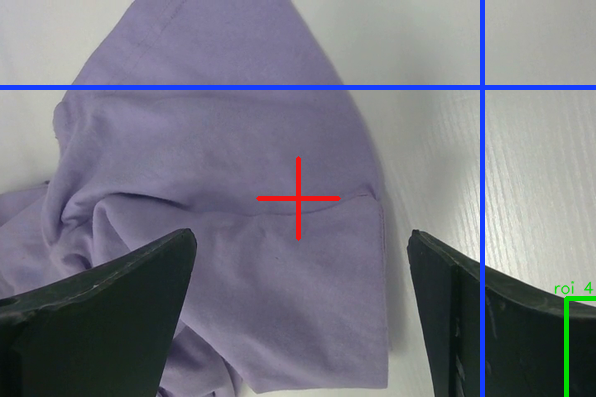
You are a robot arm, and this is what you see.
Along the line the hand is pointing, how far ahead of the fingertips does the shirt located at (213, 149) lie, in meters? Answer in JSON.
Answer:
{"estimate_m": 0.085}
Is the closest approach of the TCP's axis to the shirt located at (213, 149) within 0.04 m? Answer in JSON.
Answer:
{"estimate": false}
